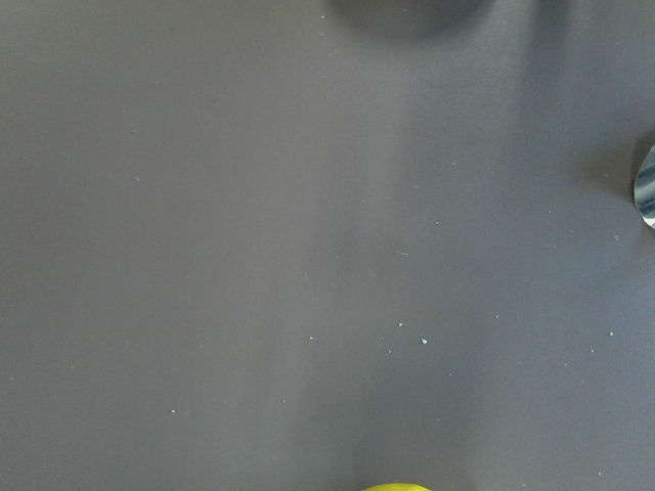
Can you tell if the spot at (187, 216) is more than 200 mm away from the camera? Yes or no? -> yes
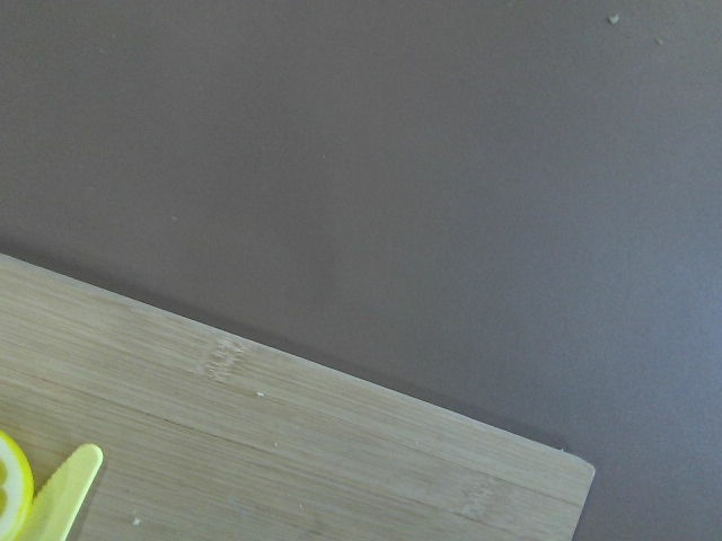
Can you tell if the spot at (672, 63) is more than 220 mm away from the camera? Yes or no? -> yes
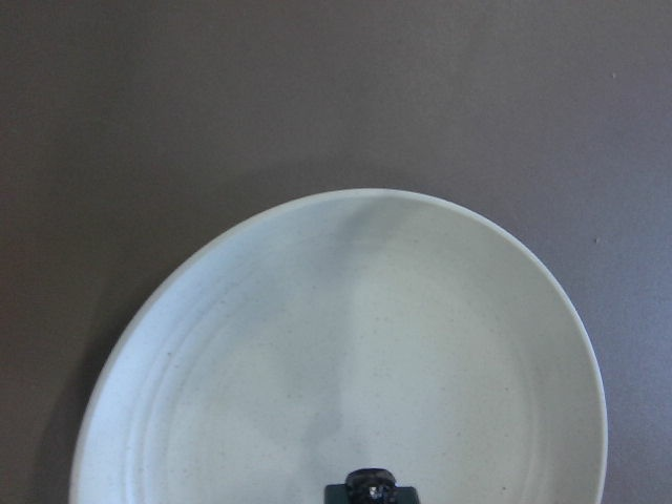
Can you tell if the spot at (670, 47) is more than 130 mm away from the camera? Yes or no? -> yes
